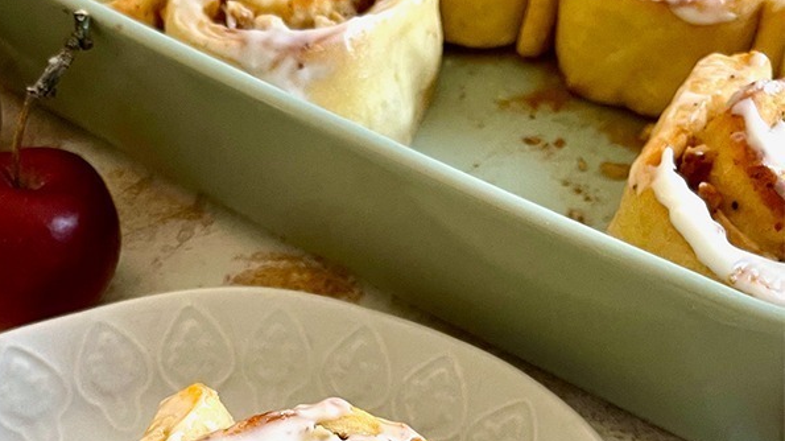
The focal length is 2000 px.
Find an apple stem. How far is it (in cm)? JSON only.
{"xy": [50, 82], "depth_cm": 43.4}
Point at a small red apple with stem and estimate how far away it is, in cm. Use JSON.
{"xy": [25, 225], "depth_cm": 43.8}
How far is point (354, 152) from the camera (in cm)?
42.0
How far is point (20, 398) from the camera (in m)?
0.429
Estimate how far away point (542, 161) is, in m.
0.494
